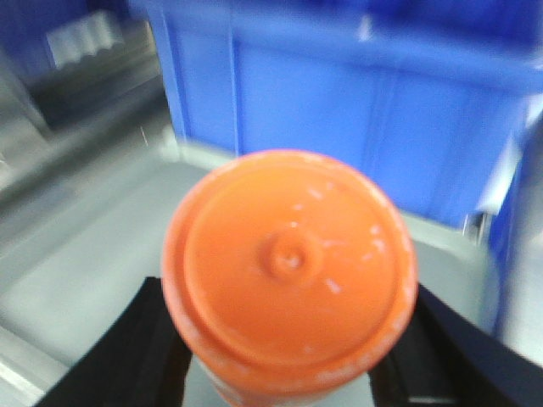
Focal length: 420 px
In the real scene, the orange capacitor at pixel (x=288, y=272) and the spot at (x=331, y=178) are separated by 2.3 centimetres, point to point.
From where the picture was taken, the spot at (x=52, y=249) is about 36.5 centimetres away.
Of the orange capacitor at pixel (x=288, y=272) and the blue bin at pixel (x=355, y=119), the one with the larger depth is the blue bin.
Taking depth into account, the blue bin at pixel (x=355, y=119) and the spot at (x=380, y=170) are 5.5 centimetres apart.
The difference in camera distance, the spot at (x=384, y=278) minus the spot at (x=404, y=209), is -31.2 centimetres.
